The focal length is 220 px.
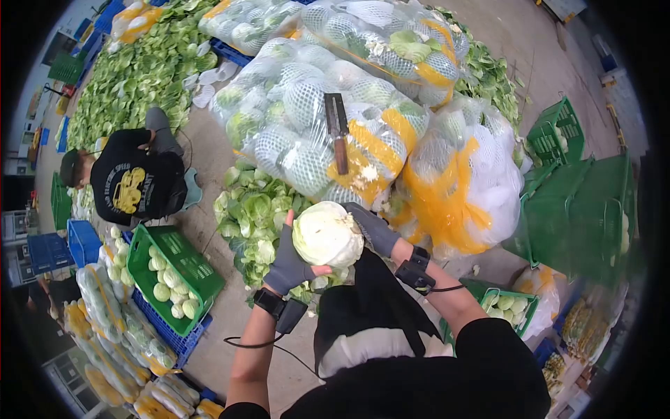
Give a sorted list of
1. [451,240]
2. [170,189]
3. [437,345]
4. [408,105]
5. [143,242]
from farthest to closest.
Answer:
[143,242] → [170,189] → [451,240] → [408,105] → [437,345]

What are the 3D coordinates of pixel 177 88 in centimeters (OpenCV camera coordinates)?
(-118.3, -91.9, 119.3)

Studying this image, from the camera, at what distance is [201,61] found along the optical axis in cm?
116.8

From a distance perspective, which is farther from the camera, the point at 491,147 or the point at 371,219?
the point at 491,147

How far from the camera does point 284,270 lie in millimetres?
363

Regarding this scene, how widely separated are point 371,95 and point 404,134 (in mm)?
167

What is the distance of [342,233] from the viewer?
362 millimetres

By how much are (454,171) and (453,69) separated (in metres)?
0.368

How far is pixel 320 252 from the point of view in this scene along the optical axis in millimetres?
360

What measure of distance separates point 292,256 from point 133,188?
90.3 centimetres

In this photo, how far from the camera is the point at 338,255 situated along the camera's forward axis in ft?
1.172

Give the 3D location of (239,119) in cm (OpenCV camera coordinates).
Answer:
(-28.0, -27.4, 60.2)

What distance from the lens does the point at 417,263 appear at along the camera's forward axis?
0.348m

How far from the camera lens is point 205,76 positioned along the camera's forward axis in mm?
1168

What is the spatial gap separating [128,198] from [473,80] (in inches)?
80.80

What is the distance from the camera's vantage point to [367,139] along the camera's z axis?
1.912ft

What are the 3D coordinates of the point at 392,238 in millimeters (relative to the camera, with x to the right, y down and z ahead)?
(119, 61, 379)

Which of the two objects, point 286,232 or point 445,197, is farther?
point 445,197

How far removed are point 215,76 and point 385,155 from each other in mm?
1377

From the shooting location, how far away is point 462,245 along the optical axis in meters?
0.700

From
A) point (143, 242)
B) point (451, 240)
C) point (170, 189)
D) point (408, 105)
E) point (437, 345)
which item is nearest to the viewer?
point (437, 345)

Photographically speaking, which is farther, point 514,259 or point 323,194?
point 514,259

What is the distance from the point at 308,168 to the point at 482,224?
2.098 ft
